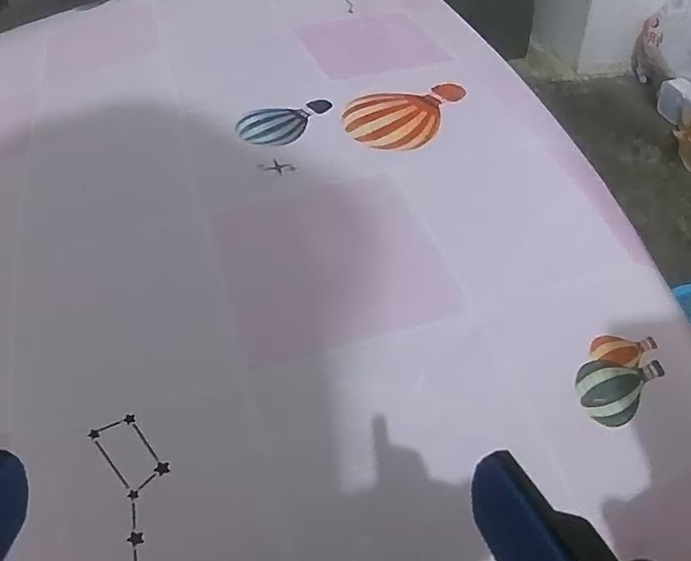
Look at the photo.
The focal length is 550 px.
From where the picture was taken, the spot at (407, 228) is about 26.4 cm away.
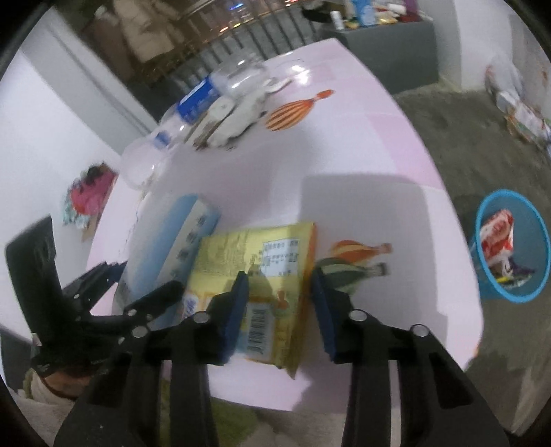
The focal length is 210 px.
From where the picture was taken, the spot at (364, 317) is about 7.3 cm away.
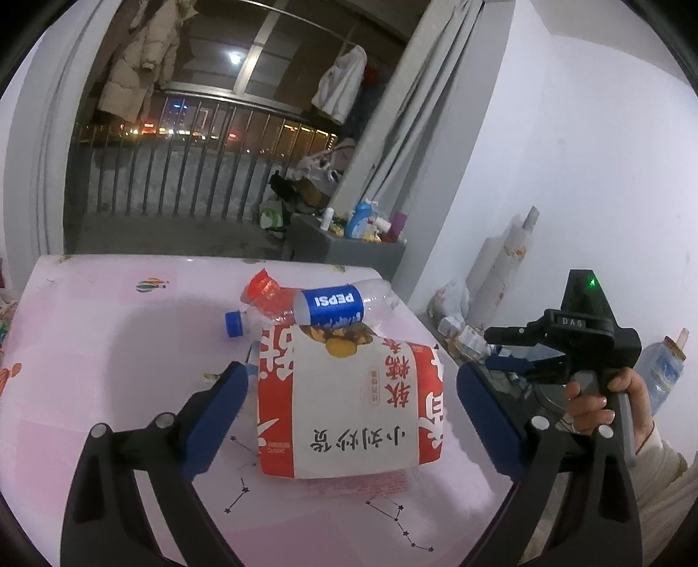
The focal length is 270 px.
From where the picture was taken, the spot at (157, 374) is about 22.1 cm away.
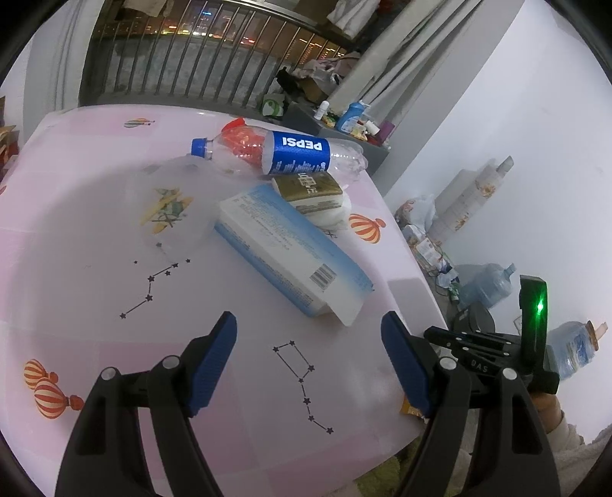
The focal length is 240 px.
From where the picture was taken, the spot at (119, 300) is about 13.2 cm away.
